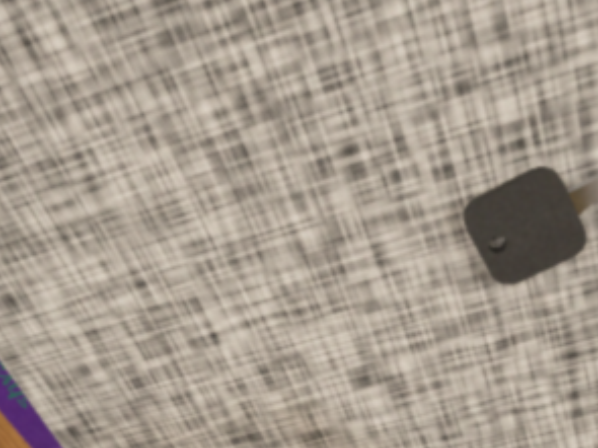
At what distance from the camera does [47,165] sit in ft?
0.493

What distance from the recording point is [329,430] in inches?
6.78

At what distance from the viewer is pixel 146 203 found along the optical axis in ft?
0.497

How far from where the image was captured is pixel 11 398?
17.7 centimetres

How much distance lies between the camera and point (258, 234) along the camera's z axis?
0.152 metres

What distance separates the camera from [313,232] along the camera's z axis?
5.93 inches

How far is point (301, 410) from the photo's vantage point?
170 millimetres

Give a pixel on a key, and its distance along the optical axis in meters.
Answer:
[556,209], 0.140 meters
